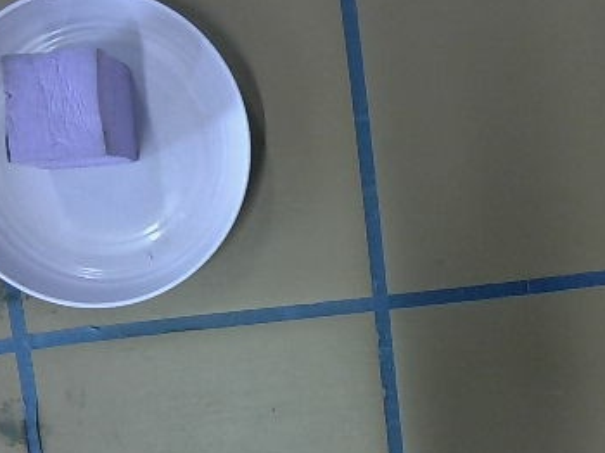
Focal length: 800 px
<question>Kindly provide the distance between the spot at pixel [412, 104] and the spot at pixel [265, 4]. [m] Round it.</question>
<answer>Estimated: 0.11 meters.</answer>
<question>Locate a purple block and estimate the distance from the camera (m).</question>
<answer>[66, 109], 0.47 meters</answer>
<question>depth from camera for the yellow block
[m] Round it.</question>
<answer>I don't see any yellow block in this image.</answer>
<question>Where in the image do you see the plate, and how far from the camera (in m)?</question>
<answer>[142, 227], 0.53 meters</answer>
